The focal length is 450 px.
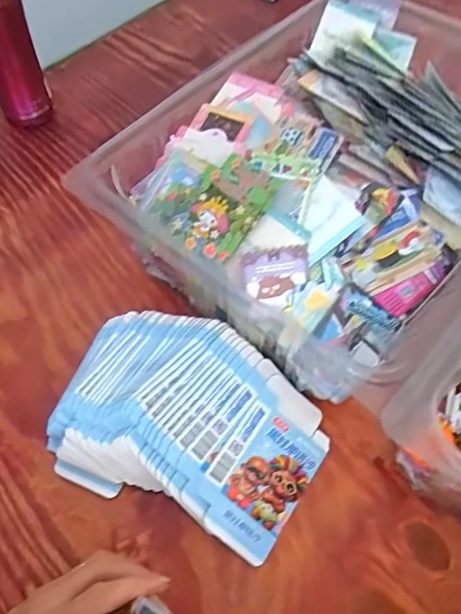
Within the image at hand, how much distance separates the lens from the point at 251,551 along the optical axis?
360 millimetres

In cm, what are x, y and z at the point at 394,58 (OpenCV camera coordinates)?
(19.2, -29.1, 60.4)

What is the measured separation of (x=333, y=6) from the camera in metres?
0.59

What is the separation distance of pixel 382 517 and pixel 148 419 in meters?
0.22

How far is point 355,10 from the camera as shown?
0.60 m

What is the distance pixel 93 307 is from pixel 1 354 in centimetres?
10.9

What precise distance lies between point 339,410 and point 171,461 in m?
0.18

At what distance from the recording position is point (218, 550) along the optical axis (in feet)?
1.18

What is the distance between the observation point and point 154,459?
36.1cm

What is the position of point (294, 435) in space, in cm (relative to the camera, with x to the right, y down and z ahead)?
(5.7, 11.9, 40.7)

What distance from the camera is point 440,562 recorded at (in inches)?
14.60

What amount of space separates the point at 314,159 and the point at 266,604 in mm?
382

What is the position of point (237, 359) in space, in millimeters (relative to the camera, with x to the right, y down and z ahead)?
(6, 50, 416)

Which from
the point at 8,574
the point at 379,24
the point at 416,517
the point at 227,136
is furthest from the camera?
the point at 379,24

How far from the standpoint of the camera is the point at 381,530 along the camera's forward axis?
38.1 centimetres

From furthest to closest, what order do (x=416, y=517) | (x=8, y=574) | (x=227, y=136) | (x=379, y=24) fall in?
(x=379, y=24)
(x=227, y=136)
(x=416, y=517)
(x=8, y=574)

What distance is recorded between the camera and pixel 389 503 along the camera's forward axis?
396 mm

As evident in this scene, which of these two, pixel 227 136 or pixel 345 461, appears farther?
pixel 227 136

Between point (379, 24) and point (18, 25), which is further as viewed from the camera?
point (379, 24)

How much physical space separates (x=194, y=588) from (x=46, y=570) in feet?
0.41

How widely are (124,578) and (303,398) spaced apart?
0.23m

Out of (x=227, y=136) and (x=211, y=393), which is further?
(x=227, y=136)

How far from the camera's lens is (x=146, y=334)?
431mm
